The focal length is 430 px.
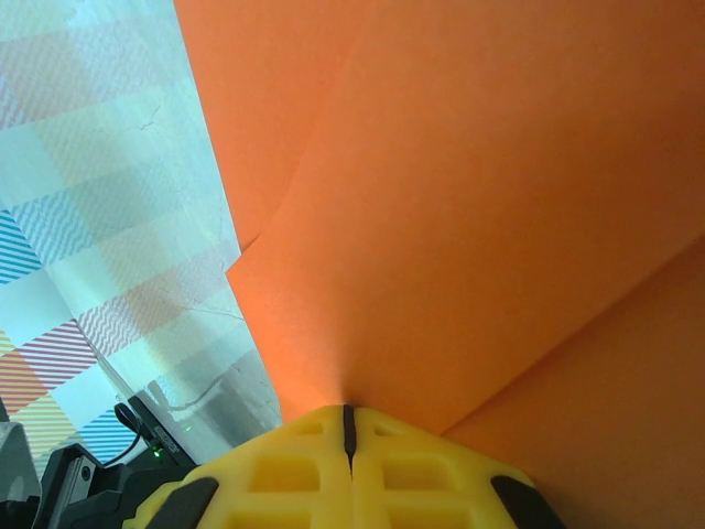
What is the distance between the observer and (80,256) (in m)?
0.272

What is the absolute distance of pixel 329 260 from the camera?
72 millimetres

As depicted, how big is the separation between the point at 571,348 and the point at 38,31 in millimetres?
154

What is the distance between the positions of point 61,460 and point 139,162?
0.138 m

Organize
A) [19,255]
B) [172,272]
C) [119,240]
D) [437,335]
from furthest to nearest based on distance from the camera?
[19,255], [119,240], [172,272], [437,335]

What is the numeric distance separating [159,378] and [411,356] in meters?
0.262

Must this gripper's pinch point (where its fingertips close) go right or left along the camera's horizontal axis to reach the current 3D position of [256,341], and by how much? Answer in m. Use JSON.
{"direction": "left", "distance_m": 0.026}

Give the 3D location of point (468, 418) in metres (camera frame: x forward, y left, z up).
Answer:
(0.066, -0.019, -0.023)

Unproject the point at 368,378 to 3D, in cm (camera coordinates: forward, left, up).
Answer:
(8.2, -0.4, -2.1)

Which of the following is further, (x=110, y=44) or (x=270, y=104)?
(x=110, y=44)

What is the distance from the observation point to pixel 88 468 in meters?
0.184

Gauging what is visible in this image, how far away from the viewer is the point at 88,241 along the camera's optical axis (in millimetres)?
228

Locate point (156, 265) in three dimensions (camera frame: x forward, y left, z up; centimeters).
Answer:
(15.2, 6.7, 0.0)

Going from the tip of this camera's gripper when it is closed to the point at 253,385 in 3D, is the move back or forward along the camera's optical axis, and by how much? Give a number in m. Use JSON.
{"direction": "forward", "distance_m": 0.046}

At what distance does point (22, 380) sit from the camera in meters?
0.590

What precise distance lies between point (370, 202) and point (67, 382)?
28.71 inches

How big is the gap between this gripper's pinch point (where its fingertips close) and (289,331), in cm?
2.5

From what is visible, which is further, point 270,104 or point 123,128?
point 123,128

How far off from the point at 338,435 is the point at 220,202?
5.2cm

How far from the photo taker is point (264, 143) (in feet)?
0.225

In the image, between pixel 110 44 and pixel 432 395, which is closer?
pixel 432 395

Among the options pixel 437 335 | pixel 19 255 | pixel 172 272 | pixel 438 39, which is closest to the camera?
pixel 438 39

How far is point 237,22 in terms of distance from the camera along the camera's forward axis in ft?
0.196

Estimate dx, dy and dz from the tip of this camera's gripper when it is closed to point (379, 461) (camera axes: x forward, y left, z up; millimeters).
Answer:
(-26, -4, 5)

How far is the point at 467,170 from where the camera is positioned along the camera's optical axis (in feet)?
0.148

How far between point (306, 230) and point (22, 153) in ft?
0.810

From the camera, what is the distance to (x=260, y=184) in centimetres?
7.6
